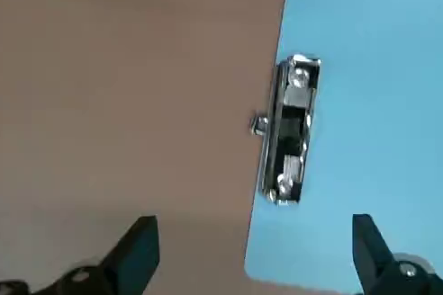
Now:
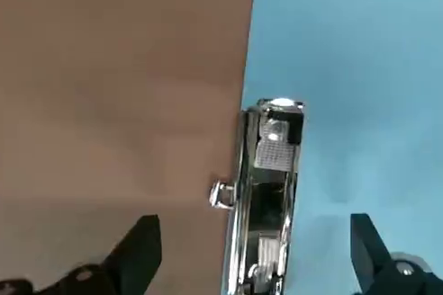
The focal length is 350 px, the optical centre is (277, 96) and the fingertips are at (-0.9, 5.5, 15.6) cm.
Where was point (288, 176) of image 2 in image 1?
[307, 112]
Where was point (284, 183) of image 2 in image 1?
[304, 116]
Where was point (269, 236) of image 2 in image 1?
[292, 154]
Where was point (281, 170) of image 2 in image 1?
[302, 107]
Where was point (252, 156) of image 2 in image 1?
[282, 96]
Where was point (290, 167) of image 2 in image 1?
[308, 105]
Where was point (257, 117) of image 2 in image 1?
[286, 68]
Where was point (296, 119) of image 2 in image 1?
[314, 70]
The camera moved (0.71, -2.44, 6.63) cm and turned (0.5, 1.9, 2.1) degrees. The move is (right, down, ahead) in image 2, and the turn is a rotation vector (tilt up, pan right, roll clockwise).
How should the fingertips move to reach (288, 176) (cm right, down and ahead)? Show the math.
In image 1: (307, 112)
Lens distortion: small
Without the rotation = (307, 112) rotated by (-0.5, -1.9, -2.1) degrees = (296, 114)
Shift in y = 114 − 176 = -62 px
Pixels from centre = 114 − 96 = 18 px
Depth = (focal length × move down − pixels from centre × move ahead) ÷ shift = (350 × (-2.44) − 18 × 6.63) ÷ (-62) = (-854 − 119.34) ÷ (-62) = -973.34 ÷ (-62) = 15.7 cm
Right of the camera = (x − centre x) × depth ÷ focal length = (288 − 277) × 15.7 ÷ 350 = 0.5 cm
Down from the camera = (y − centre y) × depth ÷ focal length = (176 − 96) × 15.7 ÷ 350 = 3.6 cm
From the fingertips = (right, down, depth) − fingertips = (0.5, 3.6, 15.7) − (-0.9, 5.5, 15.6) = (1.4, -1.9, 0.1) cm
Between the fingers? no
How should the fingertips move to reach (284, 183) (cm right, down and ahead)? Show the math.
In image 1: (304, 116)
Lens distortion: small
Without the rotation = (304, 116) rotated by (-0.5, -1.9, -2.1) degrees = (293, 118)
Shift in y = 118 − 183 = -65 px
Pixels from centre = 118 − 96 = 22 px
Depth = (focal length × move down − pixels from centre × move ahead) ÷ shift = (350 × (-2.44) − 22 × 6.63) ÷ (-65) = (-854 − 145.86) ÷ (-65) = -999.86 ÷ (-65) = 15.4 cm
Right of the camera = (x − centre x) × depth ÷ focal length = (284 − 277) × 15.4 ÷ 350 = 0.3 cm
Down from the camera = (y − centre y) × depth ÷ focal length = (183 − 96) × 15.4 ÷ 350 = 3.8 cm
From the fingertips = (right, down, depth) − fingertips = (0.3, 3.8, 15.4) − (-0.9, 5.5, 15.6) = (1.2, -1.7, -0.2) cm
Between the fingers? maybe
